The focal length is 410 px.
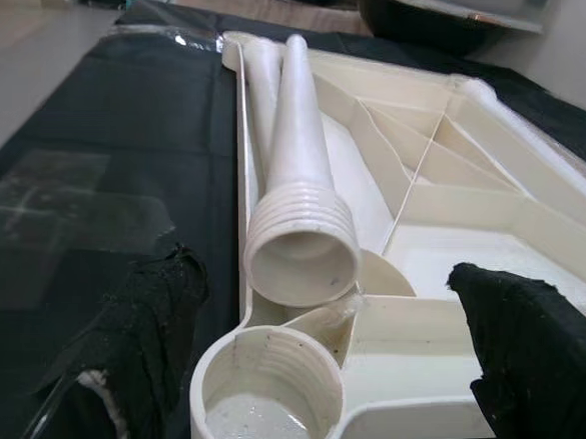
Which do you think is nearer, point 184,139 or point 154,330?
point 154,330

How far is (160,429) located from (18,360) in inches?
4.84

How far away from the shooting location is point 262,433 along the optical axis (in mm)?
147

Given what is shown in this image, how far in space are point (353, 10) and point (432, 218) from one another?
1023mm

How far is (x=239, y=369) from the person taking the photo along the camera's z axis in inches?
6.05

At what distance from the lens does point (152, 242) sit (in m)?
0.232

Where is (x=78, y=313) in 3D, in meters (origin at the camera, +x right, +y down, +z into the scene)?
(-0.097, 0.043, 0.186)

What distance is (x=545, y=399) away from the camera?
68 millimetres

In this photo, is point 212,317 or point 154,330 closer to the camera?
point 154,330

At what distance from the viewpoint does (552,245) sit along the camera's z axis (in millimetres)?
294

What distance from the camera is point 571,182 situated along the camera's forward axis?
0.356 meters

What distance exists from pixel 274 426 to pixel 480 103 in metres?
0.465

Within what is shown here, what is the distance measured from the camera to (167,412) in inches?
3.10

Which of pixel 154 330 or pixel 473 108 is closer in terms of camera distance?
pixel 154 330

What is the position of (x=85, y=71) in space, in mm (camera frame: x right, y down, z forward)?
(-206, -148, 412)

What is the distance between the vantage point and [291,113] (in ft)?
0.917

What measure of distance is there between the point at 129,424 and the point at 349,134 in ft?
1.256
